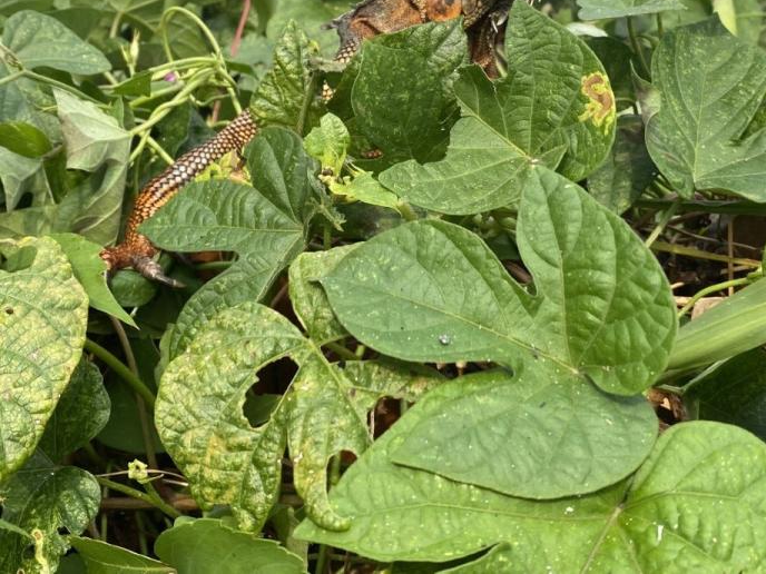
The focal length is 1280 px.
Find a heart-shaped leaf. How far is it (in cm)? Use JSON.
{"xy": [526, 335], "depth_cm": 46.3}
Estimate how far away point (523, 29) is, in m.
0.532
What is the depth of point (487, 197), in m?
0.507
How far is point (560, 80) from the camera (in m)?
0.528
